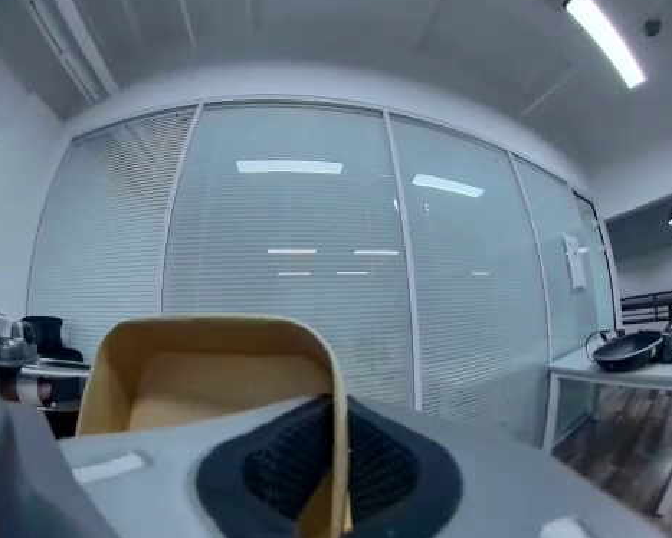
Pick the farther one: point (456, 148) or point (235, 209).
point (456, 148)
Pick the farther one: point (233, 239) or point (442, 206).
point (442, 206)
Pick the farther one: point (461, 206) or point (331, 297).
point (461, 206)
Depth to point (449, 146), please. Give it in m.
1.255 metres
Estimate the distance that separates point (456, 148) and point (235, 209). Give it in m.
1.407 metres
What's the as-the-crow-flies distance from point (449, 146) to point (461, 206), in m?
0.468 metres
